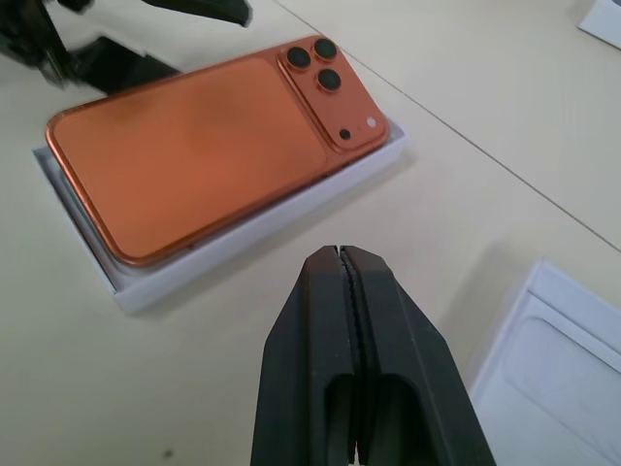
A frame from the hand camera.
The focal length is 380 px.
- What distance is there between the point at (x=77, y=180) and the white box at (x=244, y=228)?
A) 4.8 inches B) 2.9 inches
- B
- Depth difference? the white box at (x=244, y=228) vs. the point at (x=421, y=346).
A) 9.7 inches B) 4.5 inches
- B
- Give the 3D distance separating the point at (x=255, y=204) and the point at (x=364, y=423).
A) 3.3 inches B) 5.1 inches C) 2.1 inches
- B
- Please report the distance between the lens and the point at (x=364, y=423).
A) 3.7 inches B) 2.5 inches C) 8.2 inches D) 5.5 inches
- B
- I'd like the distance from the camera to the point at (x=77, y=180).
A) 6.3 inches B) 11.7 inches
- A
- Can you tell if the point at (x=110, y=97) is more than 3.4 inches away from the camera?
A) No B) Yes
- B
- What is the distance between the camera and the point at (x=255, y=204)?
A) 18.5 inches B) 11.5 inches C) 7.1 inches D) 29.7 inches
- C
